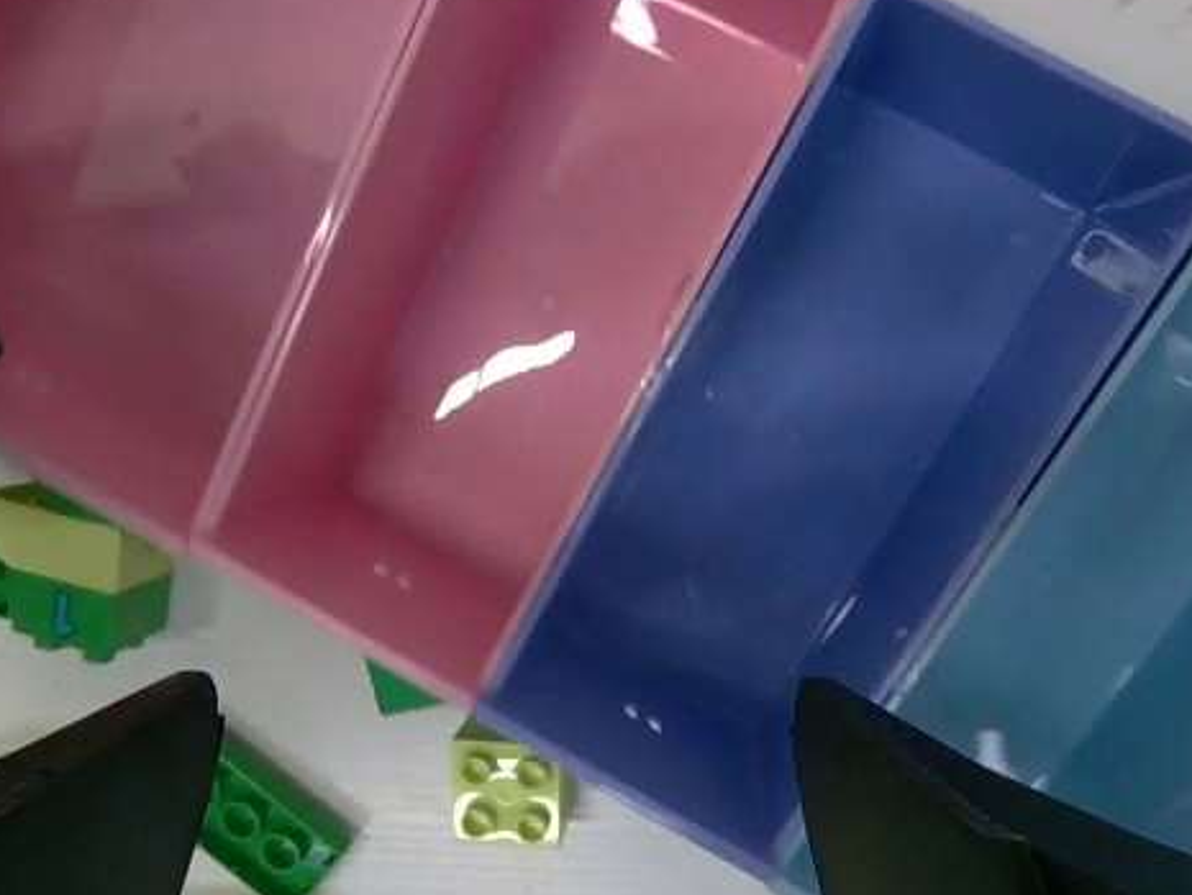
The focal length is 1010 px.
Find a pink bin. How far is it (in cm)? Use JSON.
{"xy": [572, 139], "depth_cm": 26.0}
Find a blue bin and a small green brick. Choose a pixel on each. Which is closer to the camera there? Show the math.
Blue bin: pixel (970, 216), depth: about 24.7 cm
Small green brick: pixel (270, 832), depth: about 31.5 cm
Comparison: 24.7 < 31.5
Closer: blue bin
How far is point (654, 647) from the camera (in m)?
0.286
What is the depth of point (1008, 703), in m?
0.273
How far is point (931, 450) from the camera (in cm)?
26.1
